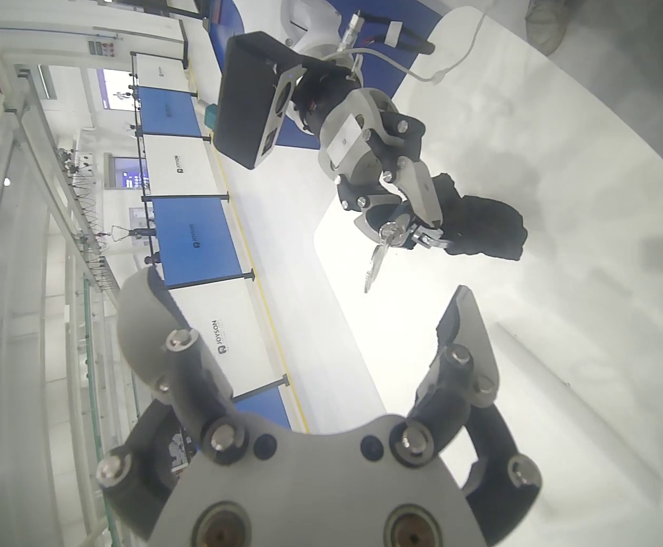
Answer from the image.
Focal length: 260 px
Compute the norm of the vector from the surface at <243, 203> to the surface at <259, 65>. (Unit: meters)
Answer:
About 3.60 metres, straight-line.
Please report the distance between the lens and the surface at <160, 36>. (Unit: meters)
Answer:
Roughly 4.45 metres.
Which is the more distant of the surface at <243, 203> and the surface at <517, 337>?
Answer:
The farther one is the surface at <243, 203>.
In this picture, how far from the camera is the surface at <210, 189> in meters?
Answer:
I'd estimate 3.99 metres.
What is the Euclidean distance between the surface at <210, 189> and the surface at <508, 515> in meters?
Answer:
4.64 metres
